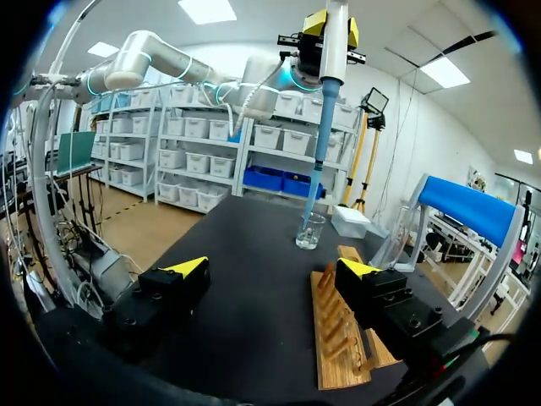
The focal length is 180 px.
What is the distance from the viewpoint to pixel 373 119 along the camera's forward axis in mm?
1759

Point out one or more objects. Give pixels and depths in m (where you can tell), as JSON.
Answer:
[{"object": "rack", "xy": [338, 338], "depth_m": 0.179}, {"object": "beaker", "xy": [309, 229]}]

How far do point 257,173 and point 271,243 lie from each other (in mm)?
1481

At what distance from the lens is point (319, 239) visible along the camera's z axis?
50.9 centimetres

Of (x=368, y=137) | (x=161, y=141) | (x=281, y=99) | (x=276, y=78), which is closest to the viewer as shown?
(x=276, y=78)

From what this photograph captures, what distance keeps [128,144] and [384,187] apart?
3.974 metres

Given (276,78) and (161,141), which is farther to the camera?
(161,141)

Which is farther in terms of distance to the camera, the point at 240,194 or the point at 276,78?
the point at 240,194

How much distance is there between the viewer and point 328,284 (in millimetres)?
268

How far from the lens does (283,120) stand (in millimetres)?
2098

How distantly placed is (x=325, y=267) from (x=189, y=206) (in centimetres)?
205.4

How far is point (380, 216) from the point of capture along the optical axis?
95.94 inches

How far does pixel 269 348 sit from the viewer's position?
172mm

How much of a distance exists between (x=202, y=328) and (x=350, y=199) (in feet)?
8.278

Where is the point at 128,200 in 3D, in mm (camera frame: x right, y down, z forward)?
(-2154, 42, 1981)

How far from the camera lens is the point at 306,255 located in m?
0.416

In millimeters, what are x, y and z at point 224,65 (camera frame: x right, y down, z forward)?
(-739, -1969, 2043)

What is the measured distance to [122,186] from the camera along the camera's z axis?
6.952ft
